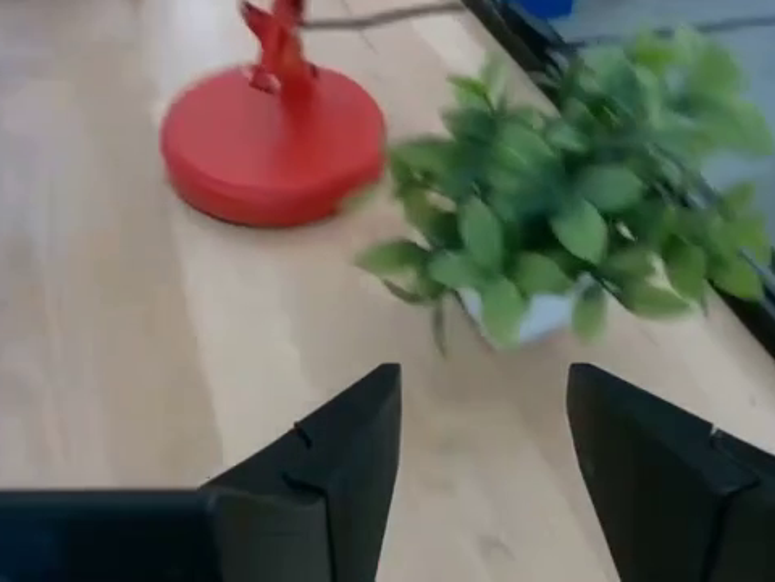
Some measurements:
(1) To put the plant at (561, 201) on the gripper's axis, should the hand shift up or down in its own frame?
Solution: Up
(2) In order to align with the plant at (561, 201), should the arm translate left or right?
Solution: Right
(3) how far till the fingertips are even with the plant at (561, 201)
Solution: 3.1 in
